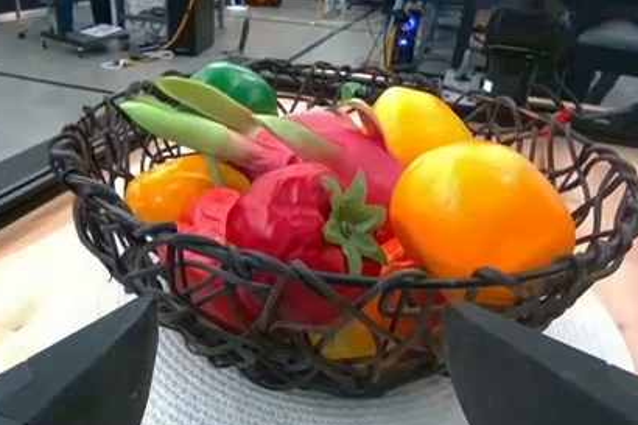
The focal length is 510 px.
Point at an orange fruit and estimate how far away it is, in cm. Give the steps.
Pixel: (478, 209)
Edges: (389, 215), (561, 202)
Span in the image = √((561 − 389)² + (215 − 202)²) = 172 px
Physical span ≈ 6.7 cm
Depth = focal length × physical span / span in the image = 510 × 6.7 / 172 = 19.9 cm
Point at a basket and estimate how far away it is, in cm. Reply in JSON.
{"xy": [150, 256], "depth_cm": 20.8}
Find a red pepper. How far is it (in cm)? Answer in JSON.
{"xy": [305, 221], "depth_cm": 19.3}
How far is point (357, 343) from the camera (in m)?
0.193
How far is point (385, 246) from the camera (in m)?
0.217
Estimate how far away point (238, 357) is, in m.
0.215
